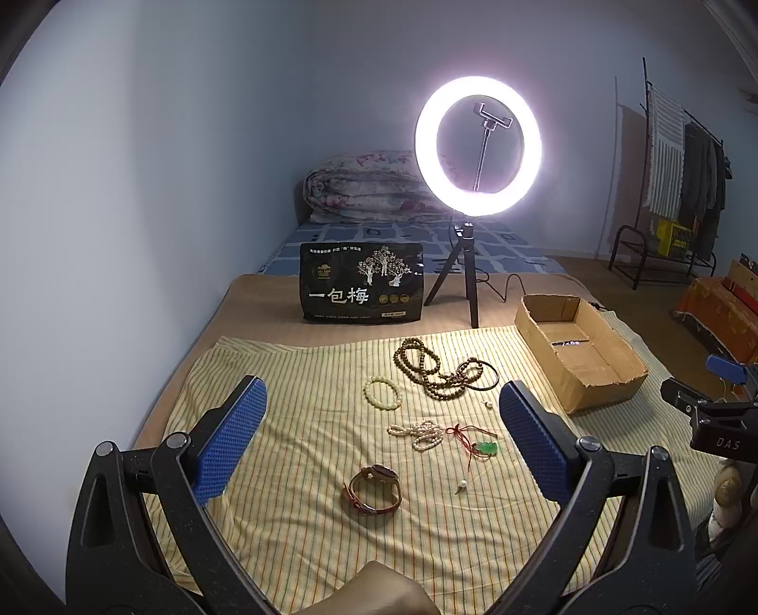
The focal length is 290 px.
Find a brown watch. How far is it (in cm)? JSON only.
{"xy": [380, 472], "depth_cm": 27.3}
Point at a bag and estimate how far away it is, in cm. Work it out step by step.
Location: (364, 283)
Edges: (299, 282), (423, 282)
Size in pixels = 423 - 299 = 124 px
Real size: about 23.2 cm
Depth = focal length * real size / size in pixels = 290 * 23.2 / 124 = 54.3 cm
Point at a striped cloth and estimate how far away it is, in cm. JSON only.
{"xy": [283, 513], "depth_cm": 23.5}
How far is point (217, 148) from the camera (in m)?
0.532
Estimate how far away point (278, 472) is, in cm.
27.9
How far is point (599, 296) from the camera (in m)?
1.345
